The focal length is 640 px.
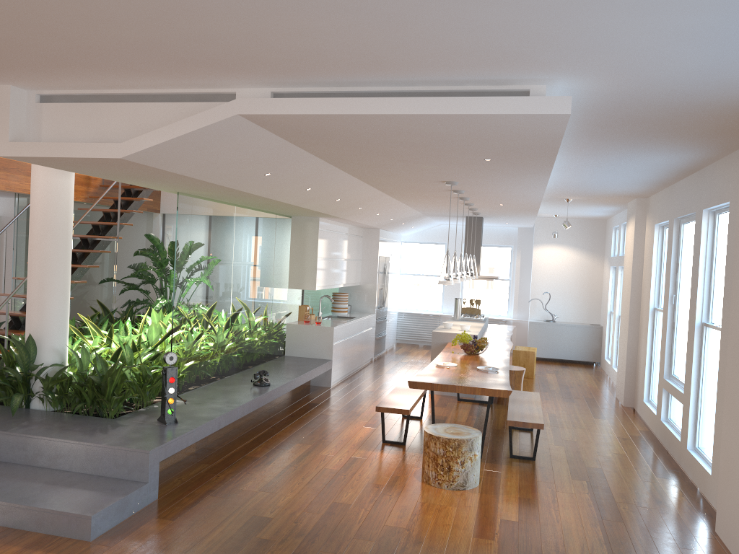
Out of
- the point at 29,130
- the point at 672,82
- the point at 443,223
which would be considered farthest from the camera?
the point at 443,223

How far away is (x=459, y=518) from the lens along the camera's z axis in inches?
173

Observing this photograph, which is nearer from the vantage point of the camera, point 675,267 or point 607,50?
point 607,50

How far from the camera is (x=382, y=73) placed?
10.8 ft

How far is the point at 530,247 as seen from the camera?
42.0ft

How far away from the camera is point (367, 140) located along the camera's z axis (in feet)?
13.8

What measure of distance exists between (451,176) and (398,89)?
229 centimetres

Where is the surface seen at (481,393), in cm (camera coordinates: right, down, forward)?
(95, 99, 543)

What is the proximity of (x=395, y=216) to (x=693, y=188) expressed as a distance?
15.2ft

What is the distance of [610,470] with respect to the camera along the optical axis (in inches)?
221

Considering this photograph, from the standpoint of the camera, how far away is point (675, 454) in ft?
20.0

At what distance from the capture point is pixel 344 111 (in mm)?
3465

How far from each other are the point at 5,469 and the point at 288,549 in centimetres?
218

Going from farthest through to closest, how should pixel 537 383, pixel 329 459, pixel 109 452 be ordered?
pixel 537 383 > pixel 329 459 > pixel 109 452

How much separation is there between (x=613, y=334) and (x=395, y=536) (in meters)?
7.37

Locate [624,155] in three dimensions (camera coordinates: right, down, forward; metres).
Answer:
(2.10, -1.00, 5.26)

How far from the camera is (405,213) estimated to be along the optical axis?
981cm

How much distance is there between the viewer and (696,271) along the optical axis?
18.7ft

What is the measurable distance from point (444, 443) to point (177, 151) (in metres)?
2.89

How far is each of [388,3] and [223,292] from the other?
15.9ft

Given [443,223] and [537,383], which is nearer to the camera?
[537,383]

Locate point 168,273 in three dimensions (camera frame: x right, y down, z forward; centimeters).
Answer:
(-283, -5, 901)
